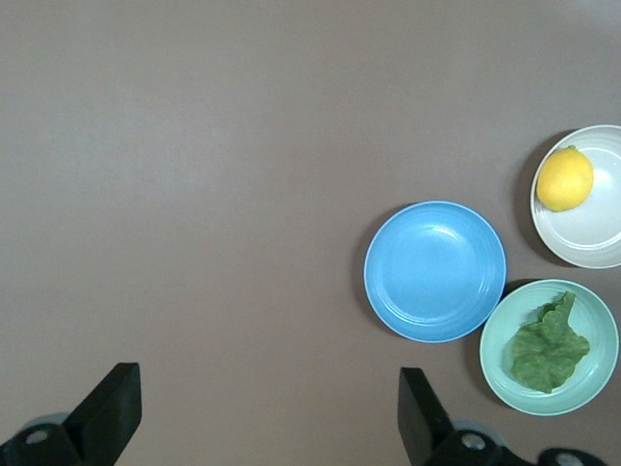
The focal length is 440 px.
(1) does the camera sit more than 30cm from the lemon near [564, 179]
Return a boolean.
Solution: true
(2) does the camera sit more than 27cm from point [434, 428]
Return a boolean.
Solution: false
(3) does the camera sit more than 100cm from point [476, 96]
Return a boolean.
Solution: false
